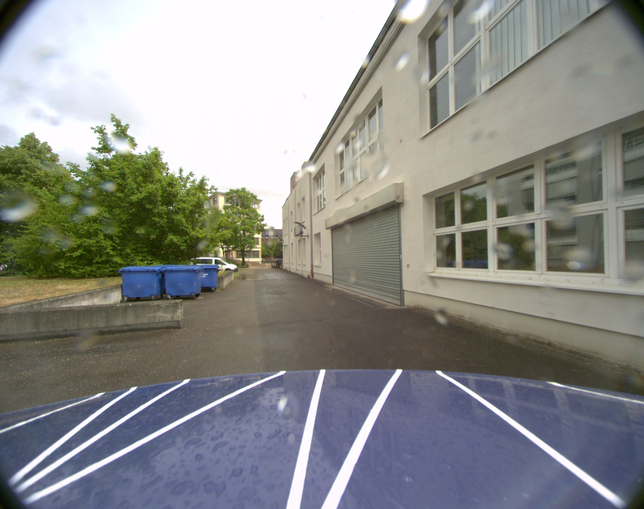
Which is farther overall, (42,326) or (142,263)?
(142,263)

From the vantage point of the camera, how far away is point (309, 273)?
17.9 meters

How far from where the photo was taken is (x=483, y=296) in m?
4.42

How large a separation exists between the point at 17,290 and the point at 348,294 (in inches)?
498

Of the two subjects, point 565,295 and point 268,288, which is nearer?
point 565,295

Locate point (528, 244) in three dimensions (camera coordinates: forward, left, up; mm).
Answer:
(7555, -6871, 431)

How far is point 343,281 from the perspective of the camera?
11.4 metres

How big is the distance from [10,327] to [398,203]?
8.60 meters

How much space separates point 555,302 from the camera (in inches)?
133

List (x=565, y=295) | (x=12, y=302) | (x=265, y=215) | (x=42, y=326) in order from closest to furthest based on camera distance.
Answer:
(x=565, y=295)
(x=42, y=326)
(x=12, y=302)
(x=265, y=215)

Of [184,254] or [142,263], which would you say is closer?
[142,263]

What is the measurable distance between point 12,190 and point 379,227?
30675 millimetres

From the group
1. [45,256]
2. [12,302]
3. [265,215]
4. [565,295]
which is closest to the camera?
[565,295]

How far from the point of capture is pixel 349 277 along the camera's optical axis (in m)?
10.6

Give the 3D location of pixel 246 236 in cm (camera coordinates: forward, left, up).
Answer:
(3961, 1345, 355)

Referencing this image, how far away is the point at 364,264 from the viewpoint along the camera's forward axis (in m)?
9.17

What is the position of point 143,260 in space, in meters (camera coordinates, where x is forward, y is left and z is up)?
(11.86, 9.41, -0.20)

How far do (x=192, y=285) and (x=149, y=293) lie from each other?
1432 millimetres

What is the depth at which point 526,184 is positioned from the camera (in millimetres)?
4264

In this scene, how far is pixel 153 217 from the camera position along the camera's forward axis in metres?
11.6

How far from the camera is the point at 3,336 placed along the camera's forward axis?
382cm

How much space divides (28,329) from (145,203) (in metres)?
8.93

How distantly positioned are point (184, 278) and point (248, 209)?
34.5m
